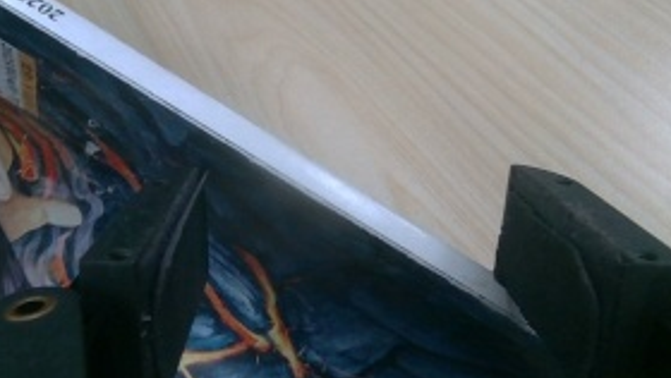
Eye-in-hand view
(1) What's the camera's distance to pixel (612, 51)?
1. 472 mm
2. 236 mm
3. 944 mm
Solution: 2. 236 mm
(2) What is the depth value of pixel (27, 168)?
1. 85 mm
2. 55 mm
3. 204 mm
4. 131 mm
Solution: 4. 131 mm
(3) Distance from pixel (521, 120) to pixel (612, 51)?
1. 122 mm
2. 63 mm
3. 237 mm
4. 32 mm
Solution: 2. 63 mm
